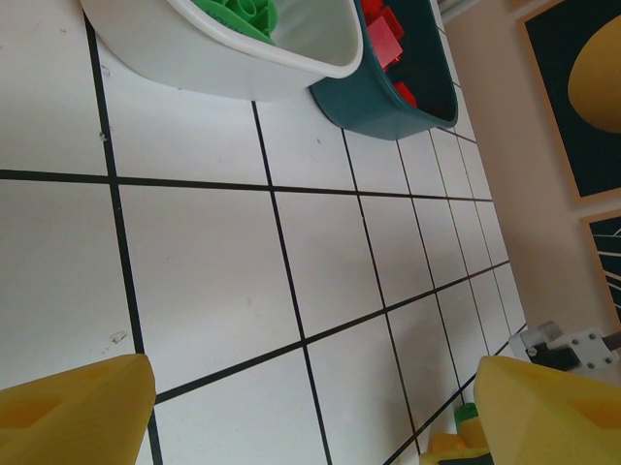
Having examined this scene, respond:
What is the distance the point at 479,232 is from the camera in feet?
1.753

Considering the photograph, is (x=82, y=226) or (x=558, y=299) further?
(x=558, y=299)

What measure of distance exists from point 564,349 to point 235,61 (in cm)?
24.6

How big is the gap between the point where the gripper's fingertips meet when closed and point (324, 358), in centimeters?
16.1

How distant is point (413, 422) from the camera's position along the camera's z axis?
0.999ft

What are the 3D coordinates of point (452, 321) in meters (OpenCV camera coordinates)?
(0.151, 0.091, 0.401)

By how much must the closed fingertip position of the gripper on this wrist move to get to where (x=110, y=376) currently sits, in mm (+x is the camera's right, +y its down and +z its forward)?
(-42, -5, -16)

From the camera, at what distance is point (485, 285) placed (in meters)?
0.499

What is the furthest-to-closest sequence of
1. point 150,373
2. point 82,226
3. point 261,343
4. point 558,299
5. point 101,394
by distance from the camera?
point 558,299 → point 261,343 → point 82,226 → point 150,373 → point 101,394

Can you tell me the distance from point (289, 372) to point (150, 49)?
0.184 metres

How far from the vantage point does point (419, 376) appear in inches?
12.91

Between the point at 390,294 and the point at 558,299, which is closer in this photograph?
the point at 390,294

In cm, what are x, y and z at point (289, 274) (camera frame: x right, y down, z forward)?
(-1.2, 2.5, 24.3)

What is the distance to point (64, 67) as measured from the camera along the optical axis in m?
0.170

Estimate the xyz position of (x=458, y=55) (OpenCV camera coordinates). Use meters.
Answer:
(0.276, -0.330, 0.701)

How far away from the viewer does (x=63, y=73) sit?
6.67 inches

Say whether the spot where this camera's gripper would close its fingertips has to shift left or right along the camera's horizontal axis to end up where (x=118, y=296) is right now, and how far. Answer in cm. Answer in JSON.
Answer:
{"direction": "left", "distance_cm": 8.3}

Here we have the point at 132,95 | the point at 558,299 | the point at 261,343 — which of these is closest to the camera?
the point at 132,95

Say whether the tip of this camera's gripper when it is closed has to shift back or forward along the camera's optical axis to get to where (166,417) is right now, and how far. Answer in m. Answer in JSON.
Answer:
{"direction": "forward", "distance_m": 0.073}

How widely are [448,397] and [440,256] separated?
0.143 meters

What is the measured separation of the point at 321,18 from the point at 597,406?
0.269 m

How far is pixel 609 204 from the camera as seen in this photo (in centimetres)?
57.1

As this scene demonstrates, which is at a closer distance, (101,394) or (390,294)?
(101,394)

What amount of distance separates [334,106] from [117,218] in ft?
0.623

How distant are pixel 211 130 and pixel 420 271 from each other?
0.802ft

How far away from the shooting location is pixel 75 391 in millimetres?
71

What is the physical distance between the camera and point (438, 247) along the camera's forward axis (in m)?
0.419
